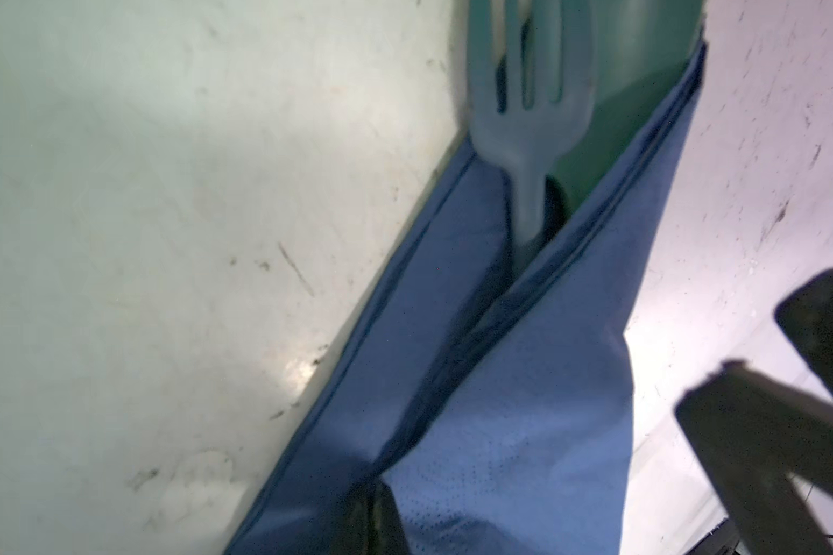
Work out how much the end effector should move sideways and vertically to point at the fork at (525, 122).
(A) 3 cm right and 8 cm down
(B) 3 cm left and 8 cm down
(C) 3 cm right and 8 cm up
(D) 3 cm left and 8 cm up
(C) 3 cm right and 8 cm up
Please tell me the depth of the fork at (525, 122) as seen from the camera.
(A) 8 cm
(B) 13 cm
(A) 8 cm
